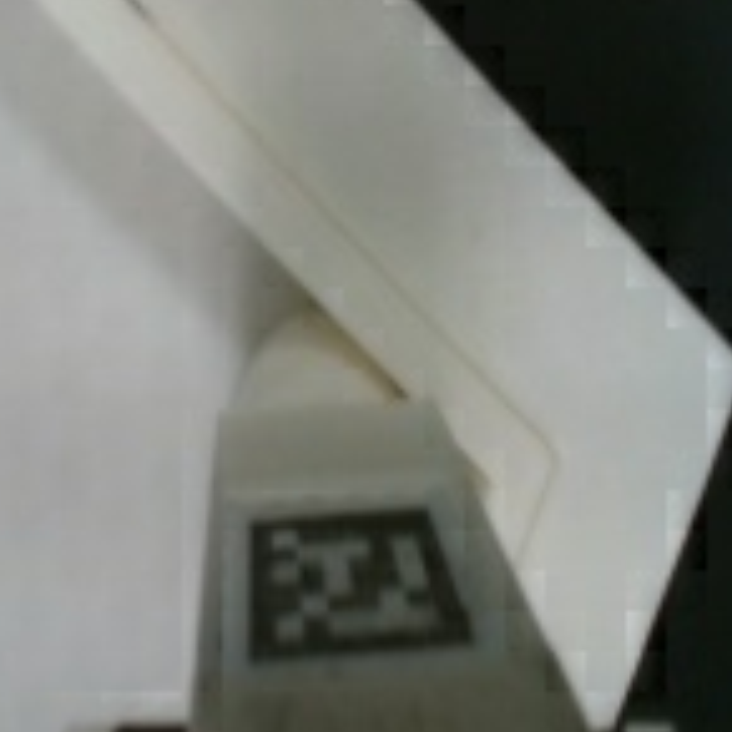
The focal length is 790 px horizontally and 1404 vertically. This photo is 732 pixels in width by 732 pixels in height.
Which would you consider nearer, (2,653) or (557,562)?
(557,562)

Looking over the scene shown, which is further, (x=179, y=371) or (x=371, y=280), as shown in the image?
(x=179, y=371)

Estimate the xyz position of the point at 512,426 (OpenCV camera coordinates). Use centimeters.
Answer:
(2.1, 0.5, 11.8)

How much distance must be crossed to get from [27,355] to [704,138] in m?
0.120

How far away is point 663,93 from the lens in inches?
5.58

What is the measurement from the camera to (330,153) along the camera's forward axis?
4.40 inches

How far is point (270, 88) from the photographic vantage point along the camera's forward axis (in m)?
0.110

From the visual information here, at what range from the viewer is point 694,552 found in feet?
0.498

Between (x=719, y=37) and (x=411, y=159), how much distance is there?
6.3 centimetres

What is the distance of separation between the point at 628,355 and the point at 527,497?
0.018 metres

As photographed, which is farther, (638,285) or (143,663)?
(143,663)

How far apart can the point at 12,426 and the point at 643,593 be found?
0.106 m

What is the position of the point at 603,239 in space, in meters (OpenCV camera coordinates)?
(0.034, -0.010, 0.116)

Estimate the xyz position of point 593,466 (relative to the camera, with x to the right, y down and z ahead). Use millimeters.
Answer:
(33, 8, 120)

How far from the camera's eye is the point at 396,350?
0.380 ft

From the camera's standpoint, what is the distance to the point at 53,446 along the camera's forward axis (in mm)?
139

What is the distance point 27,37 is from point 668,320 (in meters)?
0.104

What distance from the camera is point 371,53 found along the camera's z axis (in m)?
0.110

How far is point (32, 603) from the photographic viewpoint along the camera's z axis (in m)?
0.142

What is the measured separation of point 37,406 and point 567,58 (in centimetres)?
9.9

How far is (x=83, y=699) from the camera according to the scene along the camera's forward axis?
5.69 inches
